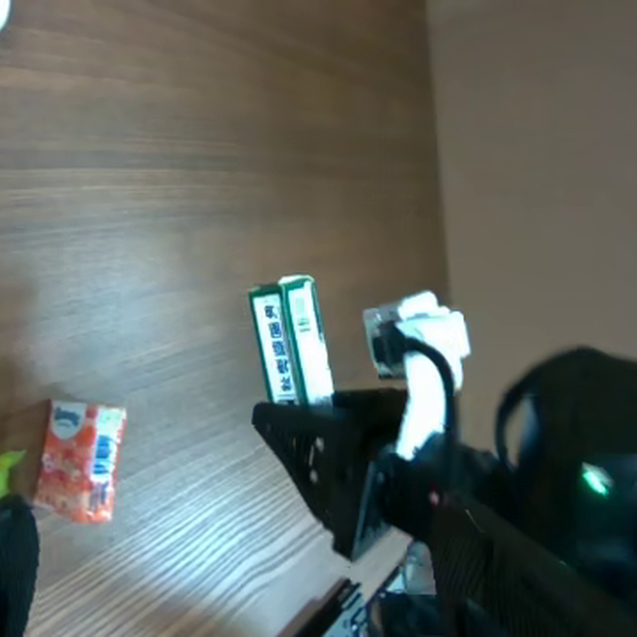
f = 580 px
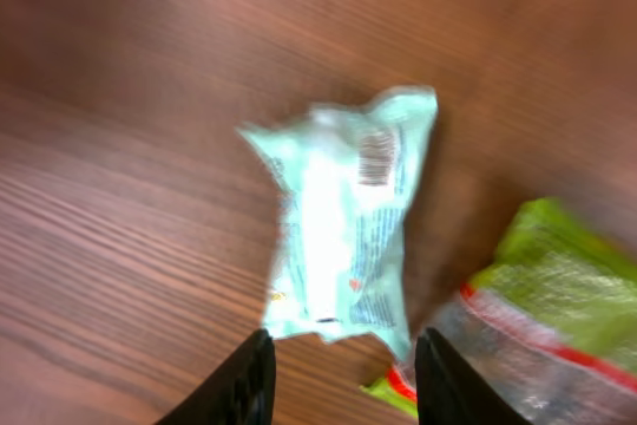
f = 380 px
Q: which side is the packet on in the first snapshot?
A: left
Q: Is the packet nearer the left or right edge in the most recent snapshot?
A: right
